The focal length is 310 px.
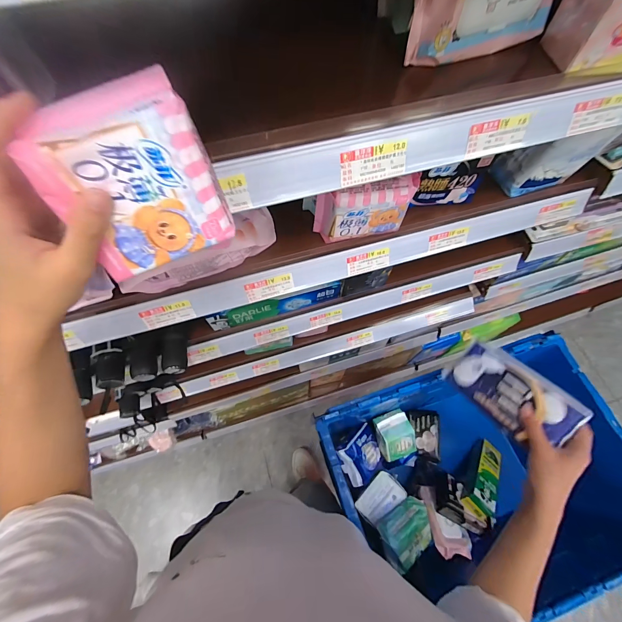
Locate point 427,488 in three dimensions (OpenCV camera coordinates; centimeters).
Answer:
(29.0, 44.2, 78.4)

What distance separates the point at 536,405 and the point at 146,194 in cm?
53.8

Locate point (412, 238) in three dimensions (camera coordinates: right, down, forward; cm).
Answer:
(14.5, -10.3, 44.7)

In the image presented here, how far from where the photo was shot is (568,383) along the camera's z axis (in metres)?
0.68

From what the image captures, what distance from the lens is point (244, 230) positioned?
1.274 feet

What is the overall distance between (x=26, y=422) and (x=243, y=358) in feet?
1.64

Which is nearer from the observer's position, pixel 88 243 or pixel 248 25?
pixel 88 243

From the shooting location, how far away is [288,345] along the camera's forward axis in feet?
2.50

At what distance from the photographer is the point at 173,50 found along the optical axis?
1.169 ft

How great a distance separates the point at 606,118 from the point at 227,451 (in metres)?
1.50

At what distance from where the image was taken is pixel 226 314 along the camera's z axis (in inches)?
20.95

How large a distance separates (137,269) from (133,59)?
0.880 feet

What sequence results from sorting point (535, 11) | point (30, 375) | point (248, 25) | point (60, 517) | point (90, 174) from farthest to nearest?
point (248, 25)
point (535, 11)
point (60, 517)
point (30, 375)
point (90, 174)

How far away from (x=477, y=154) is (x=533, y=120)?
0.189ft

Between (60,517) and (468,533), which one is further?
(468,533)

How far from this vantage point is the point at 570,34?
293 mm

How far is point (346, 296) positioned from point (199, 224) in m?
0.39

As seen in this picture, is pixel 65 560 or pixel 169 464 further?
pixel 169 464

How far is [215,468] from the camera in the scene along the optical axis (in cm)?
138.5

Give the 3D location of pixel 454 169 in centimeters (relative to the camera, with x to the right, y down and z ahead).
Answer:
(18.1, -18.0, 39.7)

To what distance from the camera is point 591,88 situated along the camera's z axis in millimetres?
300

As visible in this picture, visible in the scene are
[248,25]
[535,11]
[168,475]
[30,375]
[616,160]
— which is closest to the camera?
[30,375]

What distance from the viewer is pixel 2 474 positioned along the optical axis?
27.1 centimetres
